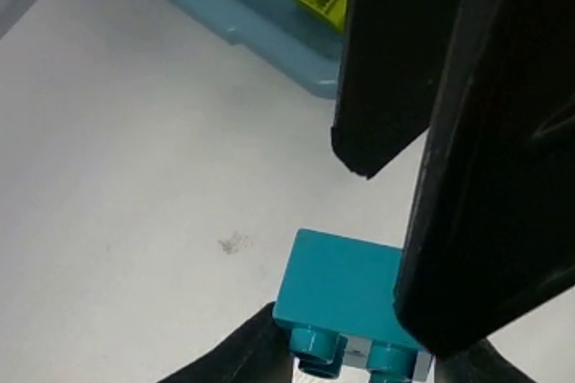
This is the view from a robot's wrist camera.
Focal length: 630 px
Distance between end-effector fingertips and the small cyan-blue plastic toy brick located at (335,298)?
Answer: 3.2 cm
